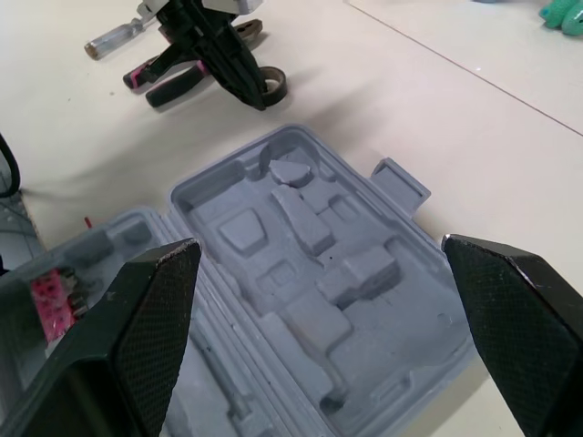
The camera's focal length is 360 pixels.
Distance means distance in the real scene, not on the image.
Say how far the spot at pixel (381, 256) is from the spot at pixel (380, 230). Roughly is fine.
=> 1 inch
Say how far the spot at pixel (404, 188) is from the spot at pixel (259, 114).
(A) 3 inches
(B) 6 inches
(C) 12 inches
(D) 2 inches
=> B
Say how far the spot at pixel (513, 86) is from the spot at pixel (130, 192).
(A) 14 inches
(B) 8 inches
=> A
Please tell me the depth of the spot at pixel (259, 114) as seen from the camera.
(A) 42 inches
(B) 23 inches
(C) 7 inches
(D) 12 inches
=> D
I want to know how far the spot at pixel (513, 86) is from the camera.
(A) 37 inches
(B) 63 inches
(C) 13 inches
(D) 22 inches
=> C
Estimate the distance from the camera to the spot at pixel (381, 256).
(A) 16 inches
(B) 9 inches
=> B
